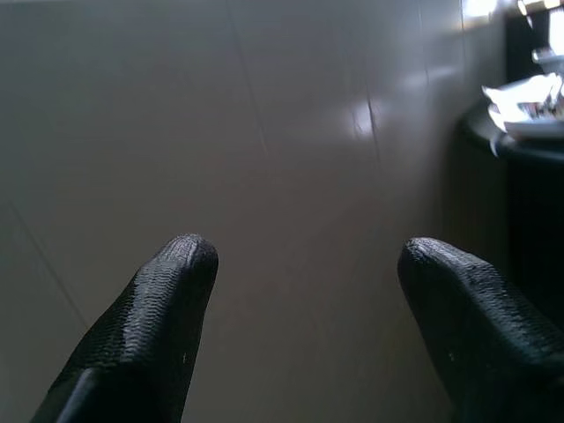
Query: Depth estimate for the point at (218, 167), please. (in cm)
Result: About 29.8 cm.
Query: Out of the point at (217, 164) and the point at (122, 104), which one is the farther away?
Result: The point at (217, 164).
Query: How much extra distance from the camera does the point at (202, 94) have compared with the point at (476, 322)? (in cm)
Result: About 21.2 cm.
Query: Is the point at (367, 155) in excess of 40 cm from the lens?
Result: Yes.
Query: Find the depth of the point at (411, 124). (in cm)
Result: About 54.8 cm.
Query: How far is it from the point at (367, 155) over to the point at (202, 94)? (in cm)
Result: About 25.9 cm.
